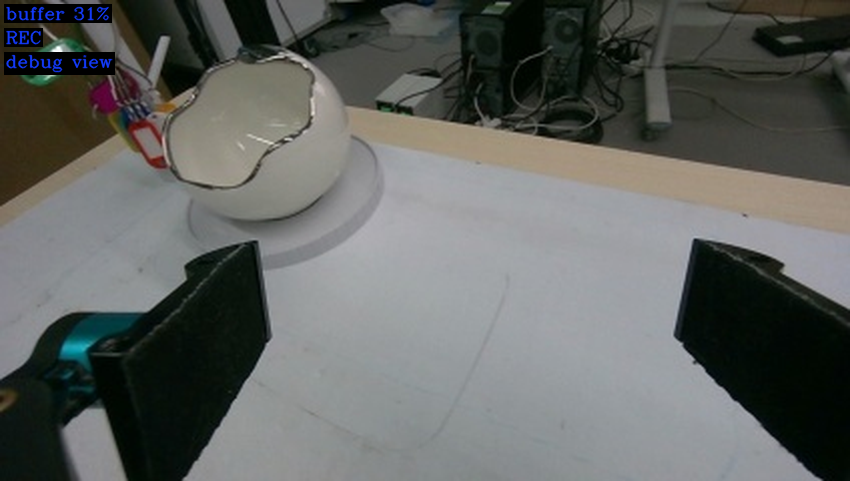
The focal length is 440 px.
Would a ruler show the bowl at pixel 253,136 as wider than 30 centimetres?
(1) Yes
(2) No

(2) No

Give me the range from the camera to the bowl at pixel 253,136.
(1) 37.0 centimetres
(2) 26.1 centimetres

(1) 37.0 centimetres

